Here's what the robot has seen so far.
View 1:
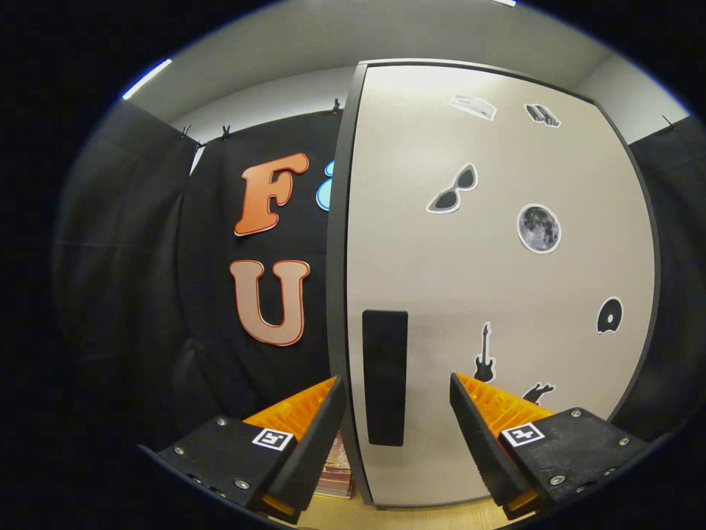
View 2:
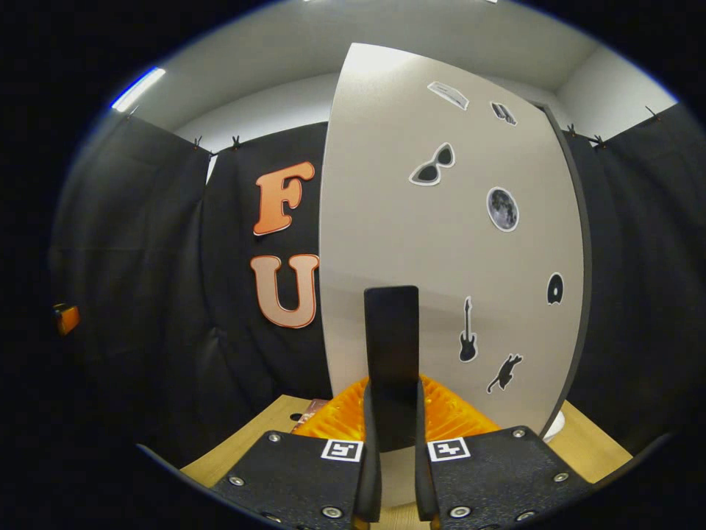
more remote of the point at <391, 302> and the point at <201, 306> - The point at <201, 306>
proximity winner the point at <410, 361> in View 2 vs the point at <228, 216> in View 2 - The point at <410, 361> in View 2
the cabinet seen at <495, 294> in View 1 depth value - 155 millimeters
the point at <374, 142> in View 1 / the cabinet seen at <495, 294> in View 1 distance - 179 millimeters
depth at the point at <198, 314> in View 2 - 782 millimeters
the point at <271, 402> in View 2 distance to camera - 819 millimeters
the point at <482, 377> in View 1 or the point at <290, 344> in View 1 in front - The point at <482, 377> in View 1
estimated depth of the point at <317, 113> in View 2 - 772 millimeters
